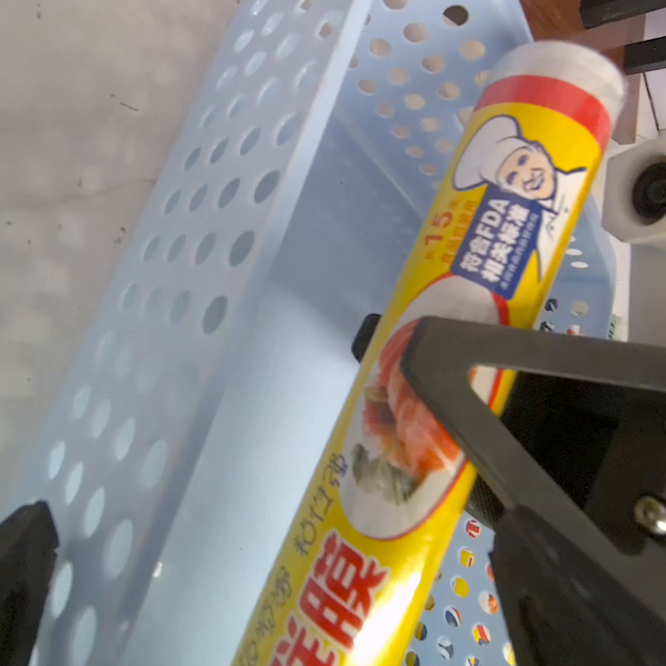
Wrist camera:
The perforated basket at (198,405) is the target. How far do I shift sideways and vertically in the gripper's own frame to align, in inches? 0.7 in left, 1.0 in up
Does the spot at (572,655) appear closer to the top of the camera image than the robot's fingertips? no
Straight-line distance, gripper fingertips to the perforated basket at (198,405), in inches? about 1.2 in
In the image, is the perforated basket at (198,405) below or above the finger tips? above
